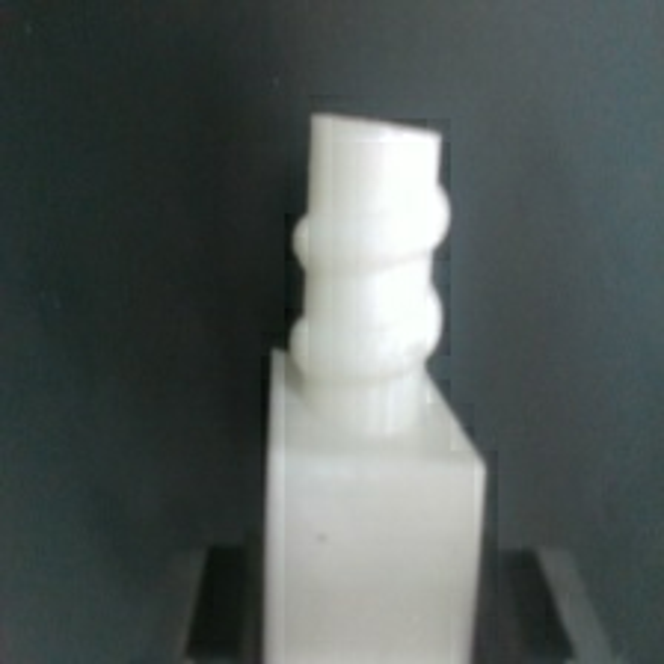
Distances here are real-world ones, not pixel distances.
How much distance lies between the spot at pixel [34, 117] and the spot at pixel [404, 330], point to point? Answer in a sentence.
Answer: The real-world distance between the spot at pixel [34, 117] and the spot at pixel [404, 330] is approximately 0.067m.
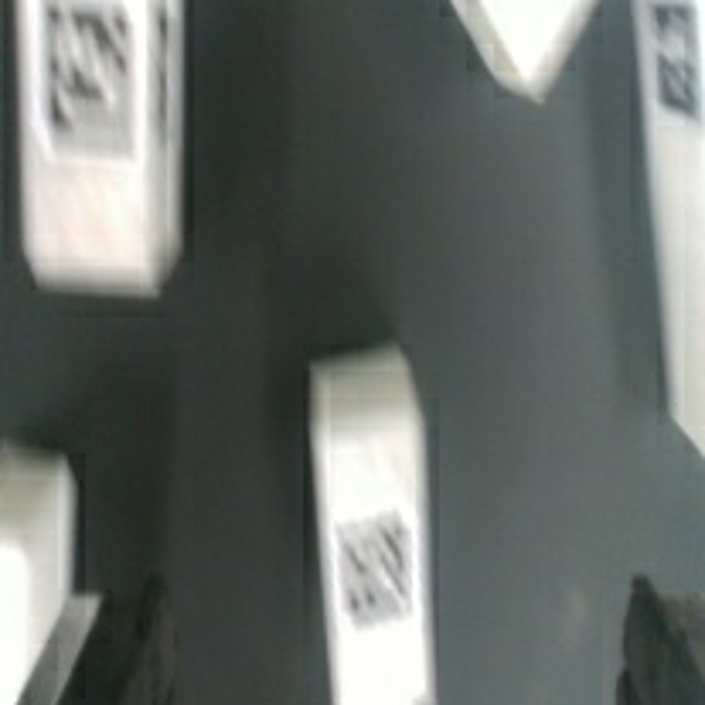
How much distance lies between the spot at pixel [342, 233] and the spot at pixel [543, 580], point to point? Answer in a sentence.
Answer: The real-world distance between the spot at pixel [342, 233] and the spot at pixel [543, 580] is approximately 0.103m.
